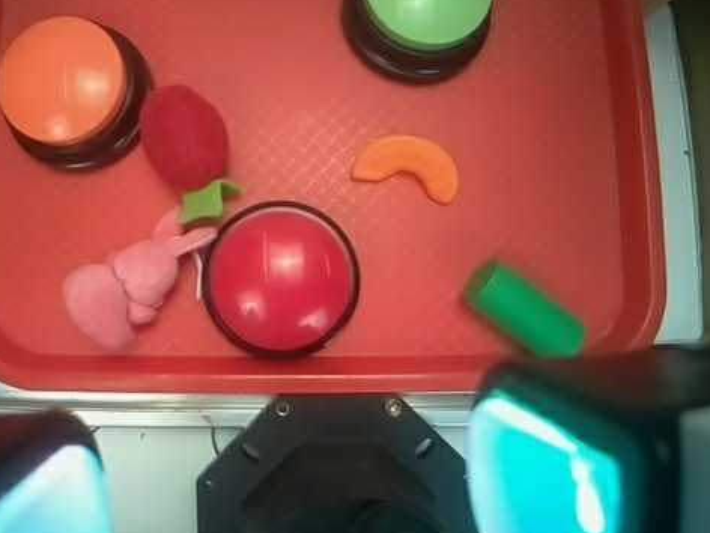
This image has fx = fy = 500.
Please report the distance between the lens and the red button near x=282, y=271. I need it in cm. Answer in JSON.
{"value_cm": 24.1}

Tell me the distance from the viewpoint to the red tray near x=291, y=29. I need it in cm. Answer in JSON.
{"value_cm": 28.6}

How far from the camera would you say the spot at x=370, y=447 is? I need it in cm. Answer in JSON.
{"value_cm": 25.9}

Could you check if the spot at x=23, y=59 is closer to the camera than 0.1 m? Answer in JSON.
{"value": false}

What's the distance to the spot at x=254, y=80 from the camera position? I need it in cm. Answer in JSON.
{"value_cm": 28.2}

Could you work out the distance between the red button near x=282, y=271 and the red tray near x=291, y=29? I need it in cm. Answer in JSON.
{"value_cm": 14.9}

